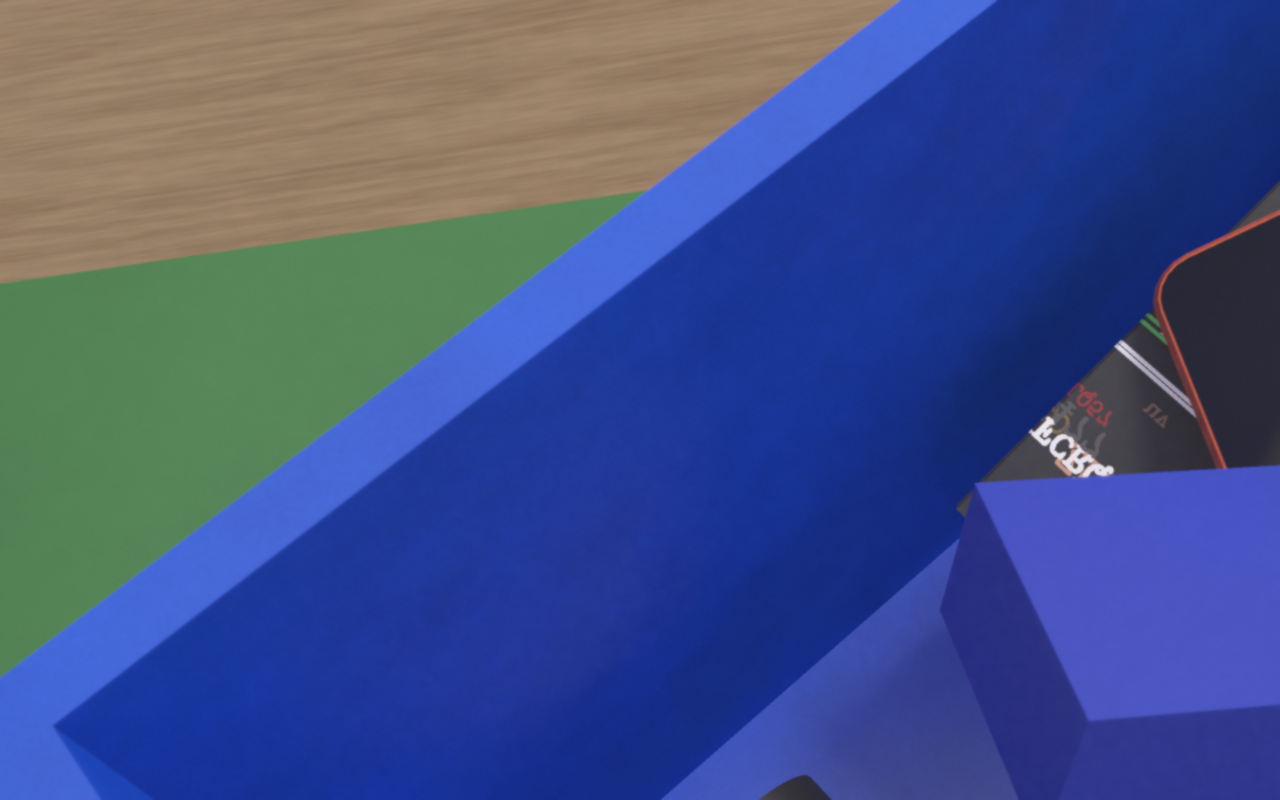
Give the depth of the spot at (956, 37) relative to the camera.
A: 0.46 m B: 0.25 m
B
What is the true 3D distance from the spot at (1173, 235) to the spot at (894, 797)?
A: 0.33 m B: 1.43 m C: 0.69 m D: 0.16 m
D
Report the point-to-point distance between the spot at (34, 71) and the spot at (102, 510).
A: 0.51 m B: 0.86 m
A
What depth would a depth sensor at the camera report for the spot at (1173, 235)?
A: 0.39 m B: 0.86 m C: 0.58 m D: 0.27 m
A
